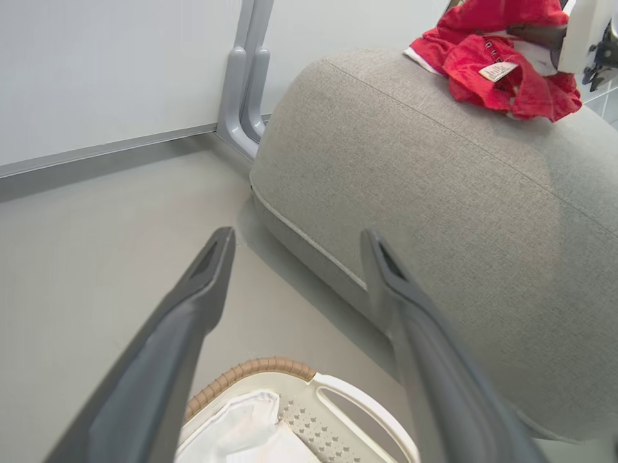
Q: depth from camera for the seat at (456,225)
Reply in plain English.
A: From where the picture was taken, the seat at (456,225) is about 12.8 inches away.
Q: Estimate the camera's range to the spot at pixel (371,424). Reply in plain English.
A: In this image, the depth of the spot at pixel (371,424) is roughly 10.5 inches.
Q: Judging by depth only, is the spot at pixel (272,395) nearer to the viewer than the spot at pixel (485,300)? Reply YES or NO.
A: YES
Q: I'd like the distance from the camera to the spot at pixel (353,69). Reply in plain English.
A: Along the camera's viewing axis, the spot at pixel (353,69) is 14.4 inches out.
